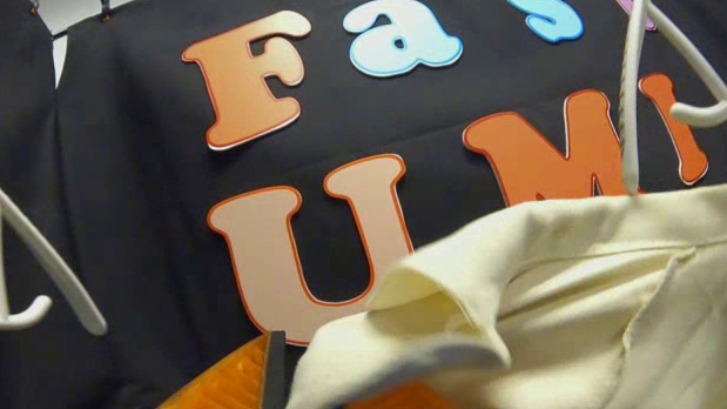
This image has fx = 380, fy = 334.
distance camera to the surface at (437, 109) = 25.4 inches
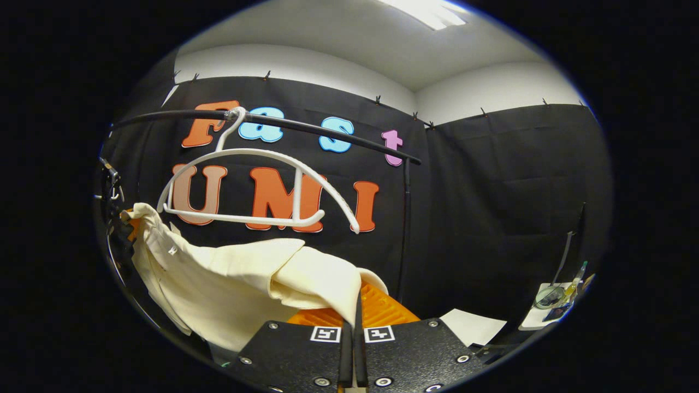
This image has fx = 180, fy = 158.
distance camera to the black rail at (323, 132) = 11.9 inches
